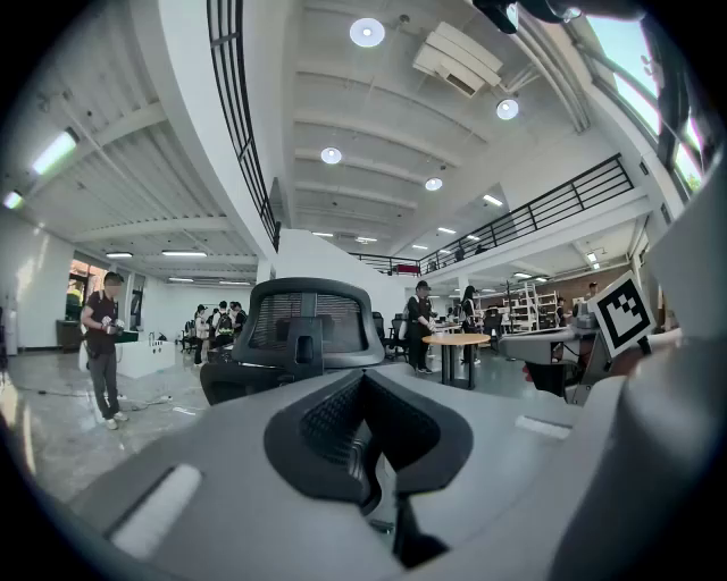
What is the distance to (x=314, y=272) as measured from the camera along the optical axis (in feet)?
14.901

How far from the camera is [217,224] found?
193.2cm

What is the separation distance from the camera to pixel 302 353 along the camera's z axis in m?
0.284

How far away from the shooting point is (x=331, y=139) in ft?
13.005

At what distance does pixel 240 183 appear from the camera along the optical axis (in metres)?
1.621

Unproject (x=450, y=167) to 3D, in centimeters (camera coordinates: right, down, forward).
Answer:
(301.8, -413.5, 485.7)

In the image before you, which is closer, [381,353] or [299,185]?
[381,353]

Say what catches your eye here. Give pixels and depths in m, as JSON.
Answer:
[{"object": "chair", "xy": [312, 329], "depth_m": 0.292}]

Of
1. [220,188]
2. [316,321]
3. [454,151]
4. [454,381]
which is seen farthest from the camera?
[454,151]

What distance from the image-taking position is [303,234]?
15.418 ft

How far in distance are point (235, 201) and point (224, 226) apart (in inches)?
24.20

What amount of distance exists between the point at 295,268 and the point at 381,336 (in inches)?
111.58

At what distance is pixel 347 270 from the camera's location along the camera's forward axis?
4875 mm

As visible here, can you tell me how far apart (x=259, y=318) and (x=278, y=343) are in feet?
0.251

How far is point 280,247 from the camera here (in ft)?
14.396

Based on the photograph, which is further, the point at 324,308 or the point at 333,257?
the point at 333,257

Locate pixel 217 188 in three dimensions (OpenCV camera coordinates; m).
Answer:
(-1.467, -0.984, 1.272)

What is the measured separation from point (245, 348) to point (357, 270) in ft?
15.412
